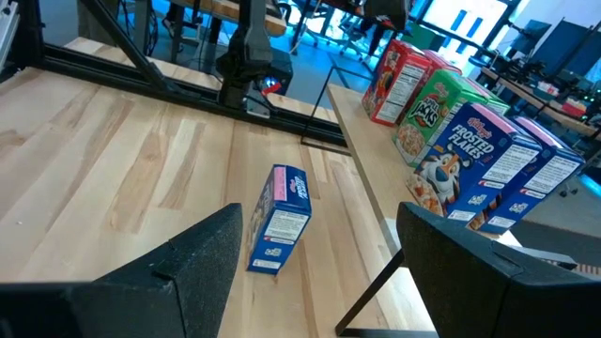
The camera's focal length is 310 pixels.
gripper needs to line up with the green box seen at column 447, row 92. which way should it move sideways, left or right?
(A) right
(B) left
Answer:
(A) right
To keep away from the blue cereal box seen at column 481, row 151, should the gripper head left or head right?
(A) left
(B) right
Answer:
(A) left
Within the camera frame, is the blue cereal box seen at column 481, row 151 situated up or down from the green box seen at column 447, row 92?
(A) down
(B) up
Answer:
(A) down
